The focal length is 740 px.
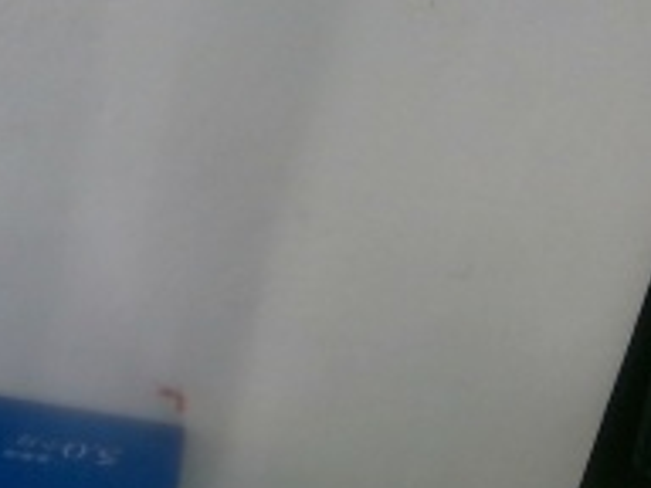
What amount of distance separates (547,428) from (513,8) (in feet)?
0.448

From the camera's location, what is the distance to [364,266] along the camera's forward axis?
0.238 m

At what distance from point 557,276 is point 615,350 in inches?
1.34

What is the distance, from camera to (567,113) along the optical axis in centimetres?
23.7

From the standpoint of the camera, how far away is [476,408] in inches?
10.07

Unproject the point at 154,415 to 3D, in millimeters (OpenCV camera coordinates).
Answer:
(-58, 58, 240)

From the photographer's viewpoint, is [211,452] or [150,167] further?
[211,452]

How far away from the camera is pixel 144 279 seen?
0.229 meters

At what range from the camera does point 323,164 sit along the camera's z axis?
0.752ft

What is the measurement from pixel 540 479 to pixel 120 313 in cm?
15.6

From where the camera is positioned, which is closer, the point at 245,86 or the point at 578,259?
the point at 245,86

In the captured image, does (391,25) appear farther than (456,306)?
No

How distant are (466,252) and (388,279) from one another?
0.026 meters

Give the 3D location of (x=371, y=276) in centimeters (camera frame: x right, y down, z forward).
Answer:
(1.4, 1.1, 24.0)

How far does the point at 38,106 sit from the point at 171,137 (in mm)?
41

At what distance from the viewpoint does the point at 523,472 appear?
10.40 inches

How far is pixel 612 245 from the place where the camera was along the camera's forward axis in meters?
0.248

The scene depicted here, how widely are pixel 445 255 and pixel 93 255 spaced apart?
0.365 feet

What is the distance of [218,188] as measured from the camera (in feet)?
0.742

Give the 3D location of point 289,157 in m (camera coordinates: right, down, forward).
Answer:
(-0.012, -0.026, 0.227)

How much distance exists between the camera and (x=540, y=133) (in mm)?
237
